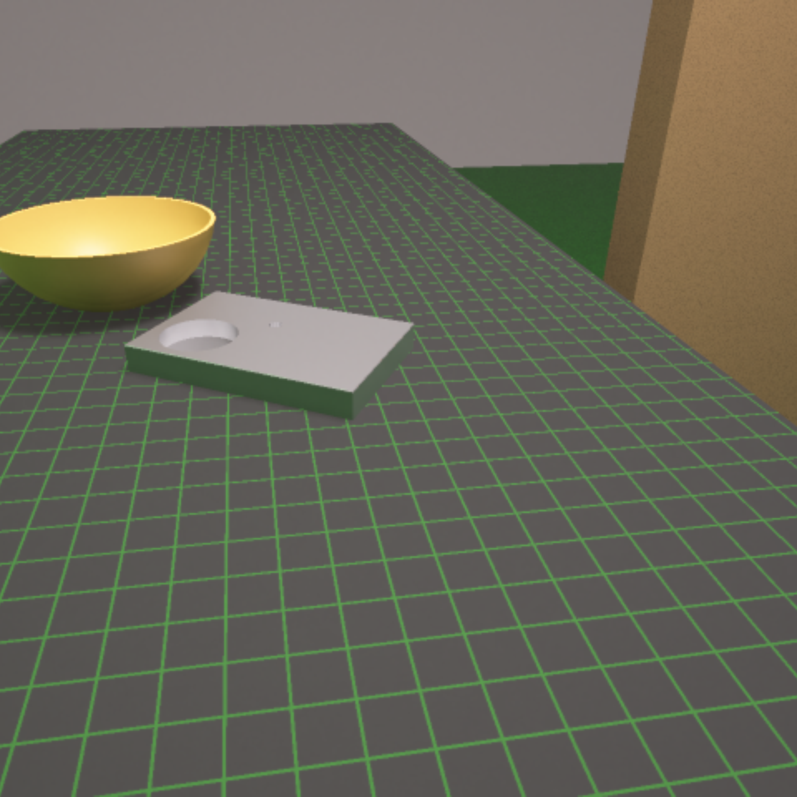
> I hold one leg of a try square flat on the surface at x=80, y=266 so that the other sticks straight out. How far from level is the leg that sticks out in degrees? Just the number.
14
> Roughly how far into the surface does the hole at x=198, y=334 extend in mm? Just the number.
12
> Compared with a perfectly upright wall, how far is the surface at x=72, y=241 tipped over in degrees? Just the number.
35
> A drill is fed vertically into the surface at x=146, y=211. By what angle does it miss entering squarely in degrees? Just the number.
72
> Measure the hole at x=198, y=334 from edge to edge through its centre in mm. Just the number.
48
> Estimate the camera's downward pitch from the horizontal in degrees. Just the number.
29
